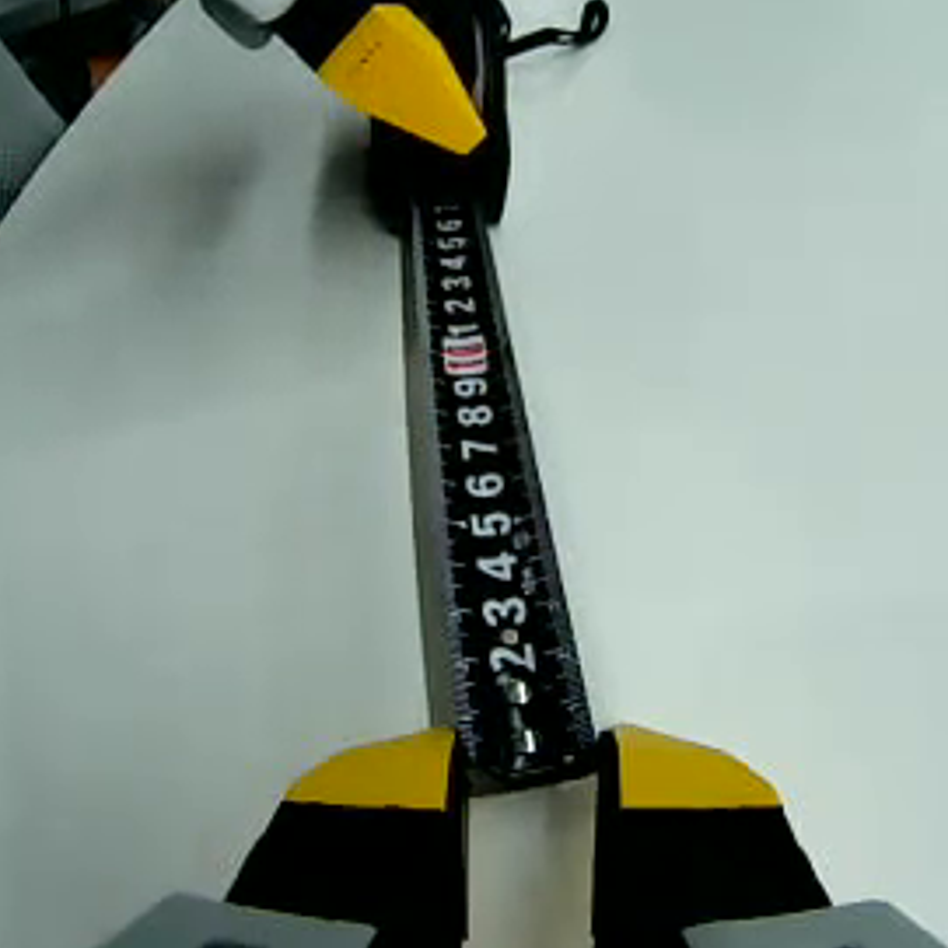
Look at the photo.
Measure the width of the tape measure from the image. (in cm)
2.4
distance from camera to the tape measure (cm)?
12.6
